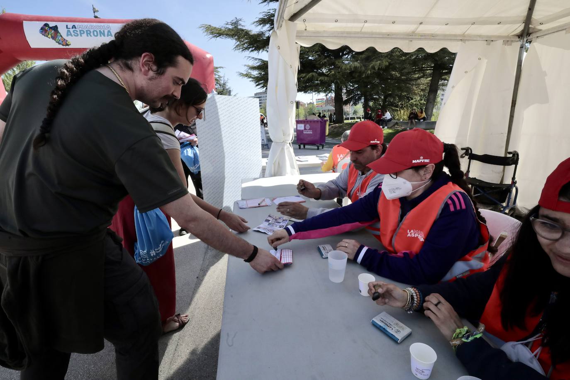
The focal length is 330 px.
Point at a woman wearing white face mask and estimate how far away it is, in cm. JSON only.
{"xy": [410, 215], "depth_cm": 107.9}
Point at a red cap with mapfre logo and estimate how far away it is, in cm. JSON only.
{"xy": [409, 152], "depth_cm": 106.9}
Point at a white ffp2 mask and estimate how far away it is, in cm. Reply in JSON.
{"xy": [398, 187], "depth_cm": 110.3}
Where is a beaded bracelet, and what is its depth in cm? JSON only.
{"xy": [466, 335], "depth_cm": 75.4}
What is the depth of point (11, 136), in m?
0.839
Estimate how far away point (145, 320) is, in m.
0.978
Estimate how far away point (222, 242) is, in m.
0.955
